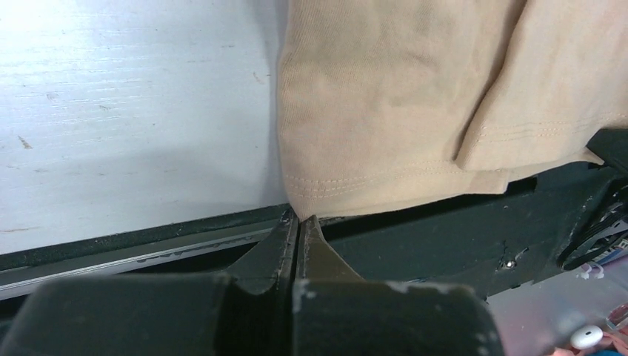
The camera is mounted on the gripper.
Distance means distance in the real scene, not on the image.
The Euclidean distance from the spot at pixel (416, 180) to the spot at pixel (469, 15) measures 77 millimeters.
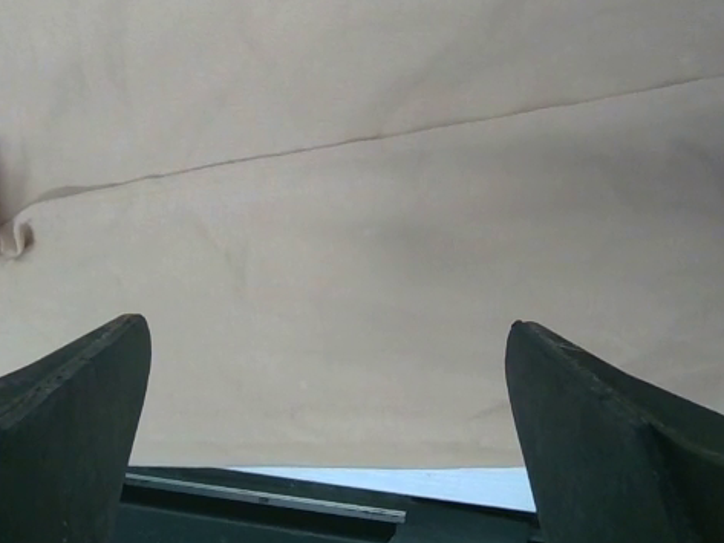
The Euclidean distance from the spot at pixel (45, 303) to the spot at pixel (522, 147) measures 209 millimeters.
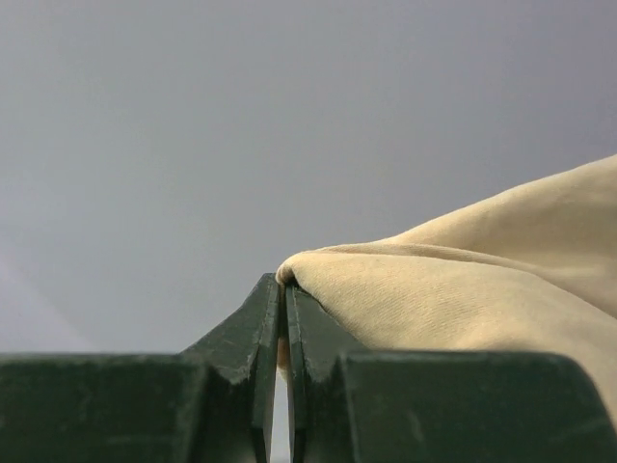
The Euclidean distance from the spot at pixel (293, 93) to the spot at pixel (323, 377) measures 542 millimeters.
